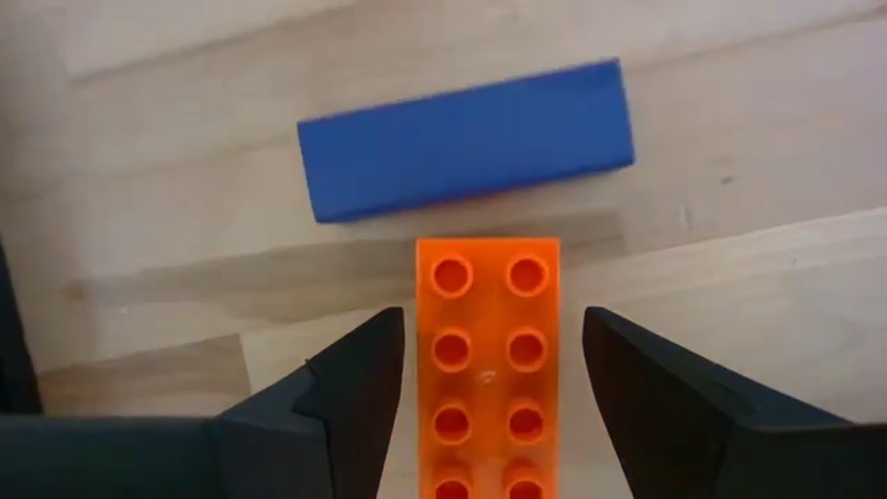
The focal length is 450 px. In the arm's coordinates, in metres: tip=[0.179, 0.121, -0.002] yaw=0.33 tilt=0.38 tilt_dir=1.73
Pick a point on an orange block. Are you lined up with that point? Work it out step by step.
Orange block: at (488, 279)
Where the gripper would land: (488, 331)
Gap right in the image ~ -0.001 m
Gap up in the image ~ 0.012 m
Image right, in the arm's axes = (cos(yaw), sin(yaw)) = (cos(0.33), sin(0.33)) = (0.946, 0.324)
Image up, in the arm's axes = (-sin(yaw), cos(yaw)) = (-0.324, 0.946)
Move = gap right * image right + gap up * image up = -0.001 * (0.946, 0.324) + 0.012 * (-0.324, 0.946) = (-0.005, 0.011) m
New position = tip + move = (0.179, 0.121) + (-0.005, 0.011) = (0.174, 0.132) m
Distance to move = sqrt((-0.005)**2 + 0.011**2) = 0.012 m
Lined up (within 0.02 m)? 0.012 < 0.02, so yes
